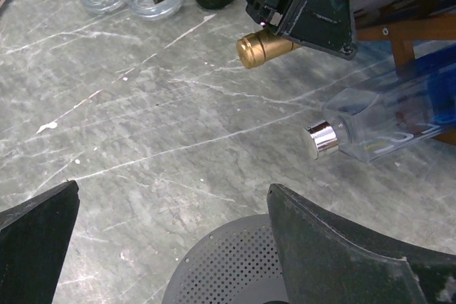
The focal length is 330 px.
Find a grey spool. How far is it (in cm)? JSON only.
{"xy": [227, 279], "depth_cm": 28.1}
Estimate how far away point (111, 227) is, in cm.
38.8
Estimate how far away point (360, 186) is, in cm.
35.4
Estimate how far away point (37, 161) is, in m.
0.451
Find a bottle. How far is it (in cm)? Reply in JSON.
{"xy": [390, 112], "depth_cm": 28.5}
